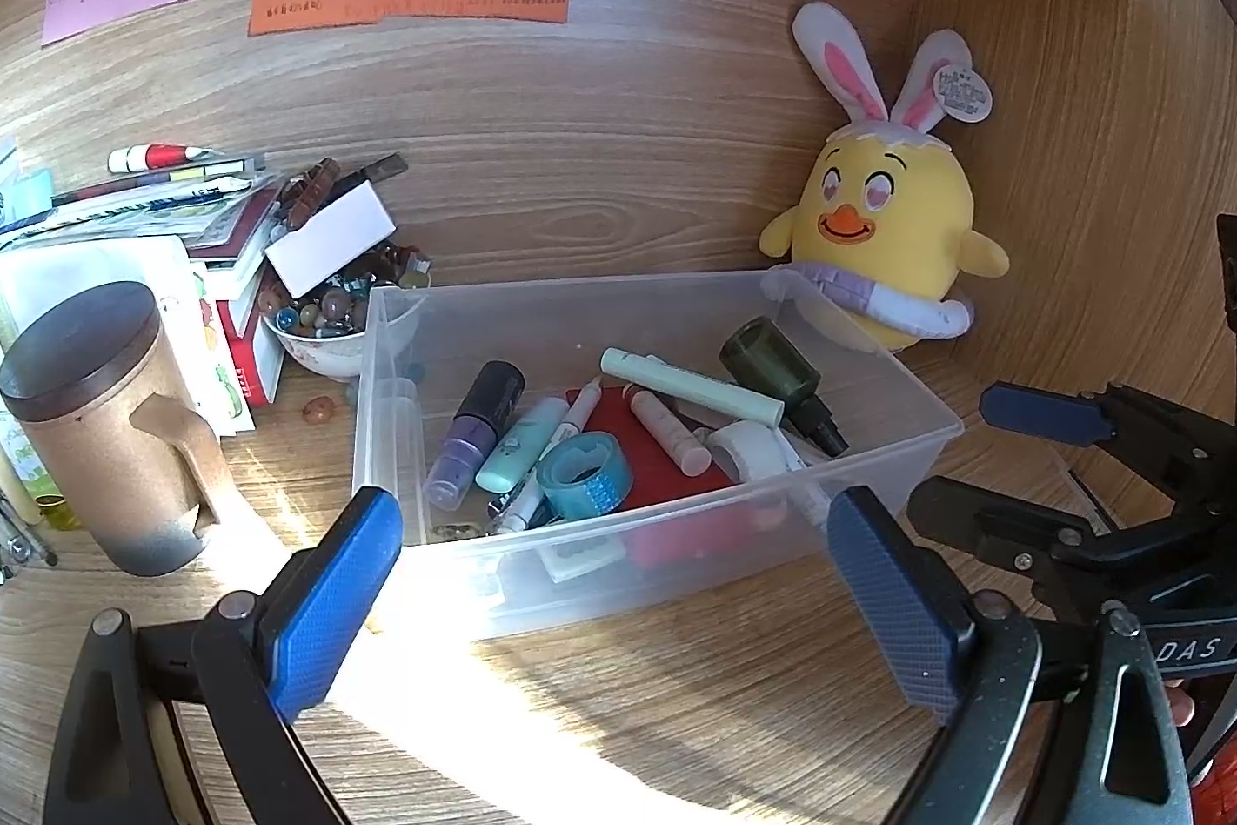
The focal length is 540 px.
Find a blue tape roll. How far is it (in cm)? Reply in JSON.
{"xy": [584, 477], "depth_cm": 22.4}
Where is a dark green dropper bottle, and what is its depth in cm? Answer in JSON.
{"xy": [758, 355], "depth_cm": 30.8}
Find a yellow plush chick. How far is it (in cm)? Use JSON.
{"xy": [879, 229], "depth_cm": 33.4}
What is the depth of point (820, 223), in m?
0.38
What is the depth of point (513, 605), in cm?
17.5
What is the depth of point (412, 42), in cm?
28.3
